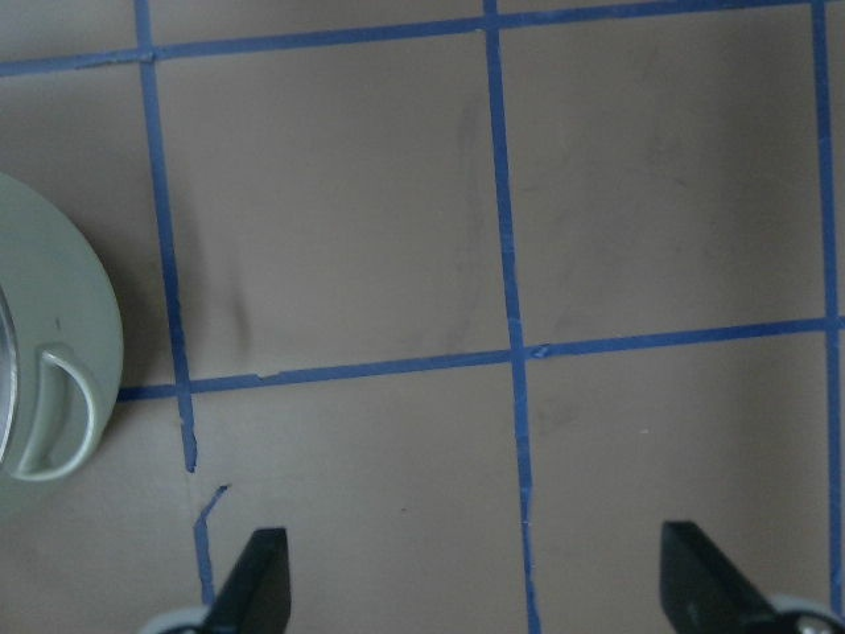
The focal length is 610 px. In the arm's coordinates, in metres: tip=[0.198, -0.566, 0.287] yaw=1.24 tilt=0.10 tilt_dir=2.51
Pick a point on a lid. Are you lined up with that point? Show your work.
Lid: at (7, 329)
Going straight down, the gripper lands at: (433, 393)
Error right in the image ≈ -0.214 m
Error up in the image ≈ 0.057 m
Image right, in the arm's axes = (cos(yaw), sin(yaw)) = (cos(1.24), sin(1.24)) = (0.325, 0.946)
Image up, in the arm's axes = (-sin(yaw), cos(yaw)) = (-0.946, 0.325)
Move = error right * image right + error up * image up = -0.214 * (0.325, 0.946) + 0.057 * (-0.946, 0.325) = (-0.123, -0.184) m
Target = tip + move = (0.198, -0.566) + (-0.123, -0.184) = (0.075, -0.750) m
Distance to move = sqrt((-0.123)^2 + (-0.184)^2) = 0.221 m
Lined up (within 0.02 m)? 0.221 >= 0.02, so no
